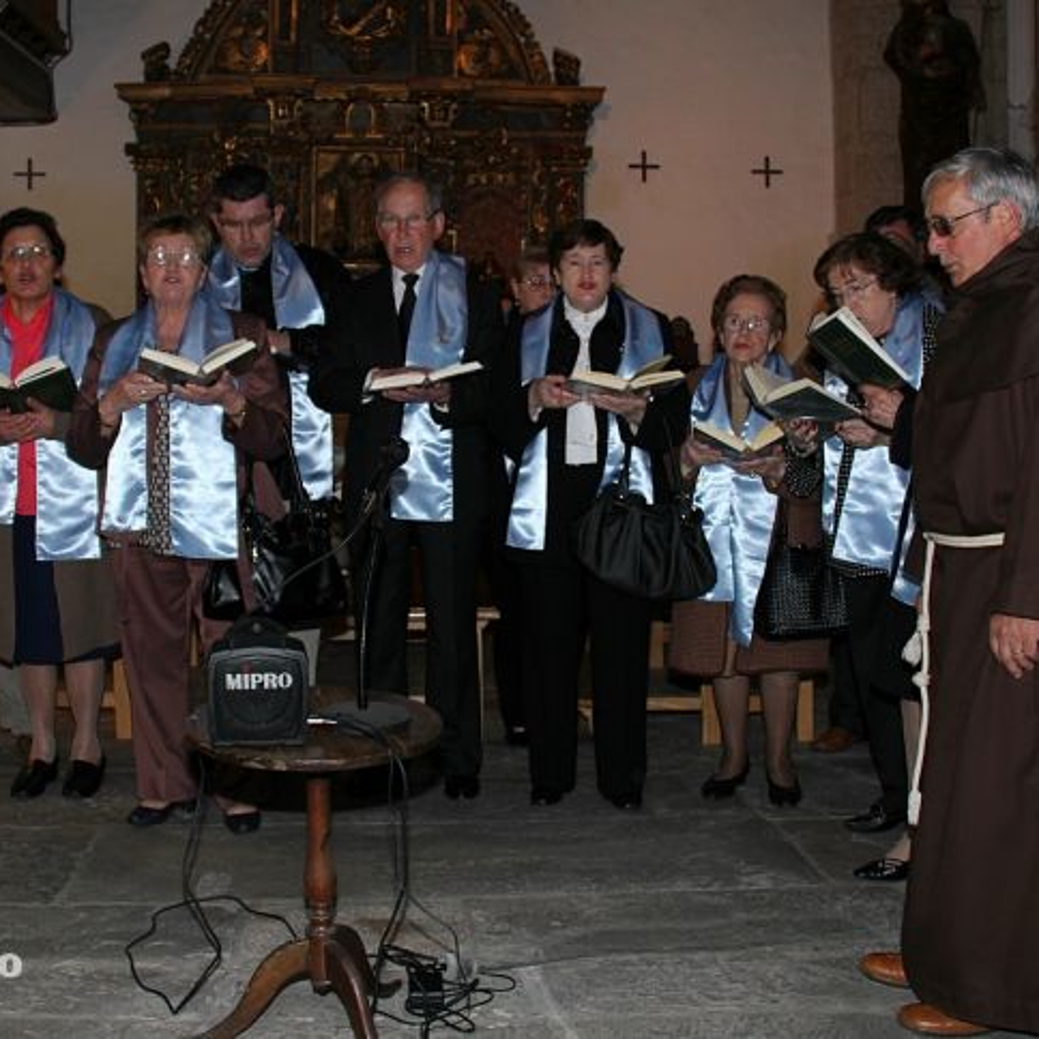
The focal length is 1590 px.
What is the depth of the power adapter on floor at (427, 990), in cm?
332.0
